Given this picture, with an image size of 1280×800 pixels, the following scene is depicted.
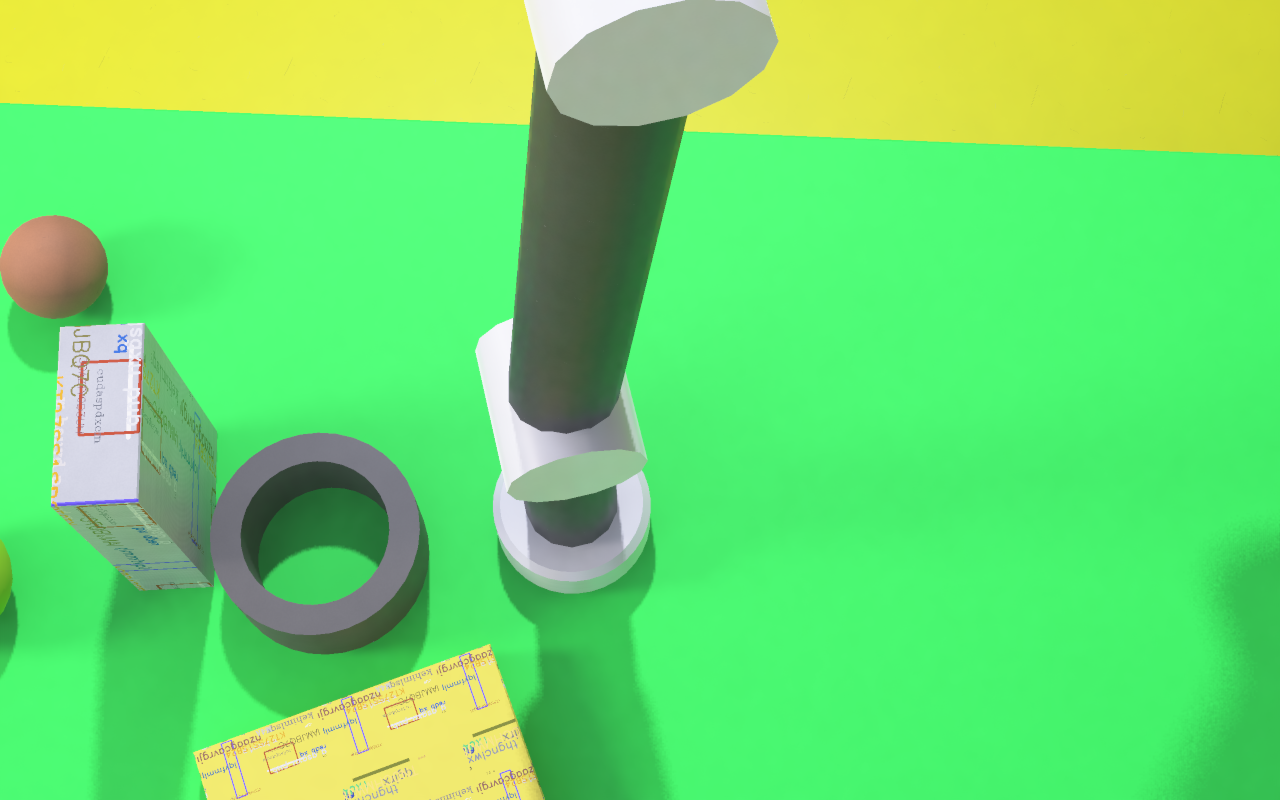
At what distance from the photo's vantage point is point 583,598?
99.9 centimetres

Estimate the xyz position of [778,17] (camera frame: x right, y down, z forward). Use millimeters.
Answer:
(133, -368, 1804)

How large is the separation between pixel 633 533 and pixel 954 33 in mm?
974

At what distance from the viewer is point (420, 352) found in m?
1.044

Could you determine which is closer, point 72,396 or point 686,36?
point 686,36

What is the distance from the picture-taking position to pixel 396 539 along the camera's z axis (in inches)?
37.77

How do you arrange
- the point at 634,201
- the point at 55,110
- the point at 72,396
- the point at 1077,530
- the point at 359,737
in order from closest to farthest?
the point at 634,201 < the point at 72,396 < the point at 359,737 < the point at 1077,530 < the point at 55,110

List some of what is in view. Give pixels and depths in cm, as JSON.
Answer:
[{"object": "box", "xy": [133, 457], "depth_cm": 85.3}]

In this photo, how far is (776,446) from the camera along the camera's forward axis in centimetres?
102.7

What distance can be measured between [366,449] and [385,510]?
0.047m

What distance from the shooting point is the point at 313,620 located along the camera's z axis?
945 mm

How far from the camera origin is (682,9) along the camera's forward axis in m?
0.473

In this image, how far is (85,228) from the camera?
102.5 cm

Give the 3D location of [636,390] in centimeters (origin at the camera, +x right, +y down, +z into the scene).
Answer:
(-0.2, -0.5, 103.7)

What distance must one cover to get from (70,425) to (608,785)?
0.326 m

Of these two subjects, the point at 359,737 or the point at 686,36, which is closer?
the point at 686,36

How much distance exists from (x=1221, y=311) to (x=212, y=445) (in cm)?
56.4

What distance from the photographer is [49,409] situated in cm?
103.3
